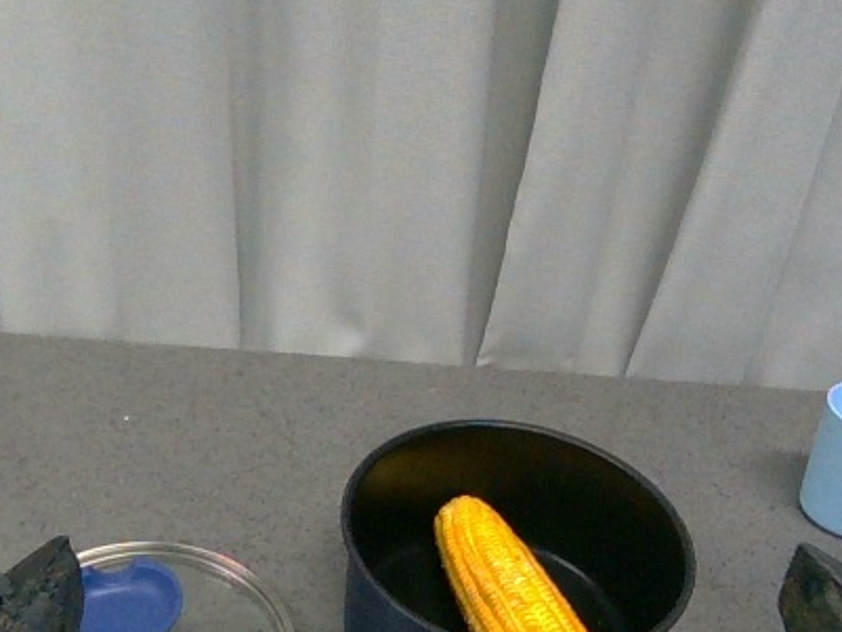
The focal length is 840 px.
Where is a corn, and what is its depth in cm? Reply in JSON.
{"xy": [513, 607], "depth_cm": 39.7}
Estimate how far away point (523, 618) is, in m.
0.390
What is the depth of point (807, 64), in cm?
54.8
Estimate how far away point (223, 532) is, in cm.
52.1
